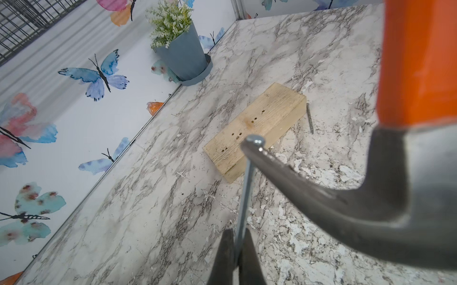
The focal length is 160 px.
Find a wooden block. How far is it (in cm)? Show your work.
Position in the image: (269, 117)
Opposite edges: (216, 166), (296, 92)
Apparent size = sqrt((296 - 216)**2 + (166 - 92)**2) = 109 px
Real size ~ 19.8 cm
Depth = focal length * real size / apparent size = 160 * 19.8 / 109 = 29.1 cm
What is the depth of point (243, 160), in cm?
27.9
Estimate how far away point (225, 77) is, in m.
0.475
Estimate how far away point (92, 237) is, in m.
0.354
